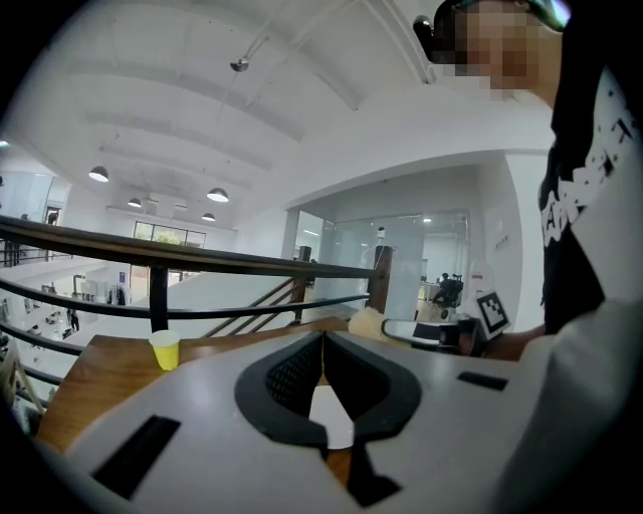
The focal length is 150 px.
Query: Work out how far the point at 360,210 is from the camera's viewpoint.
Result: ~387.4 centimeters.
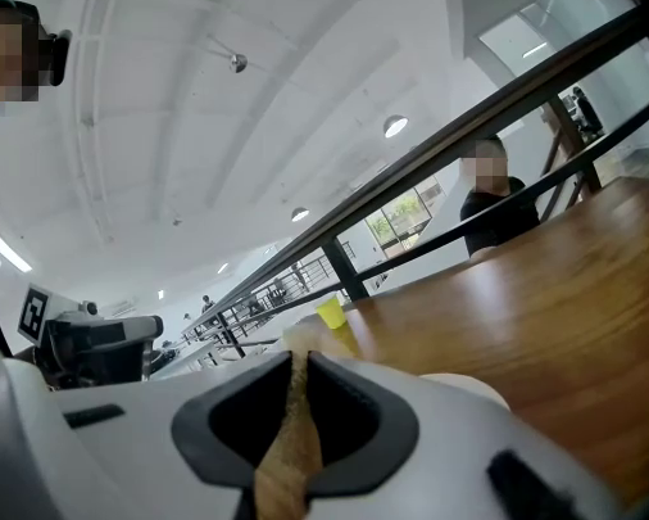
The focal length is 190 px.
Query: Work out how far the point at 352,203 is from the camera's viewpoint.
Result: ~57.6 centimeters.
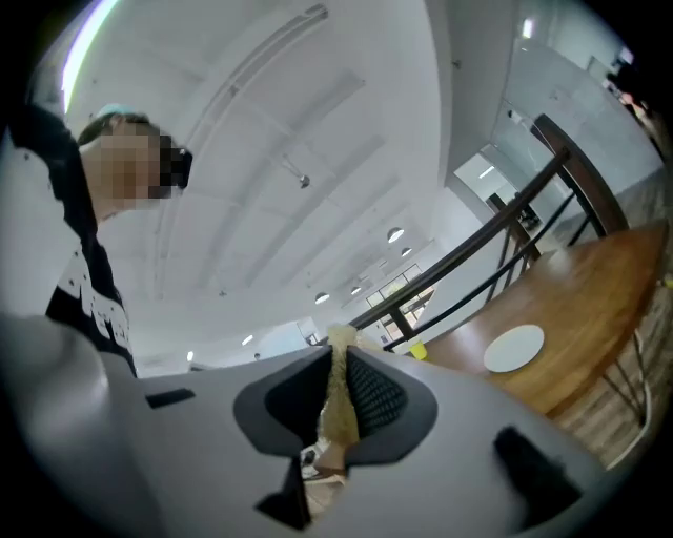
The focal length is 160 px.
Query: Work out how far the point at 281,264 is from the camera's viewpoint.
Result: ~468.6 centimeters.
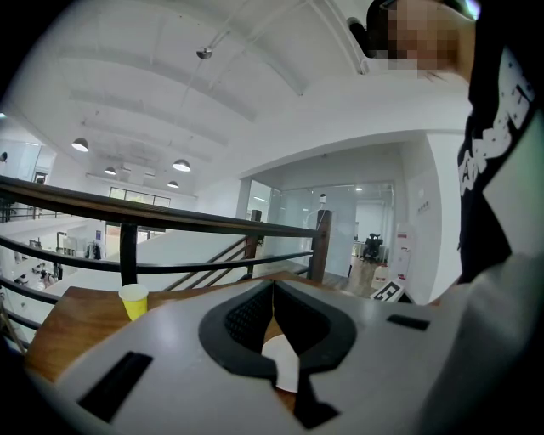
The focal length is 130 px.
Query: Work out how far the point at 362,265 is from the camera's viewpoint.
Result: ~318.3 centimeters.
